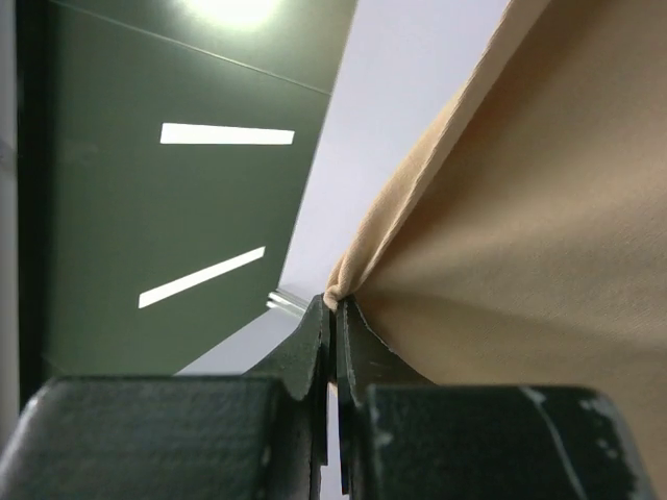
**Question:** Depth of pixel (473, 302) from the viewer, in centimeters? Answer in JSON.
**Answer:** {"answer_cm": 15.6}

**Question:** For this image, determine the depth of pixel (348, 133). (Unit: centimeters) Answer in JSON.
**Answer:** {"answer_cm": 63.0}

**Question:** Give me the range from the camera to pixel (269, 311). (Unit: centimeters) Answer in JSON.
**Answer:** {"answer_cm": 76.3}

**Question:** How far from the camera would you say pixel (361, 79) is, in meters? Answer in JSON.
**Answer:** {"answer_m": 0.597}

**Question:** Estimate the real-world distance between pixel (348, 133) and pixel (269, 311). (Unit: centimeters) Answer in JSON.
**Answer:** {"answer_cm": 35.4}

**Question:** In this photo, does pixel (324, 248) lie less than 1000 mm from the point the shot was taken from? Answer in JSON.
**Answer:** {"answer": true}

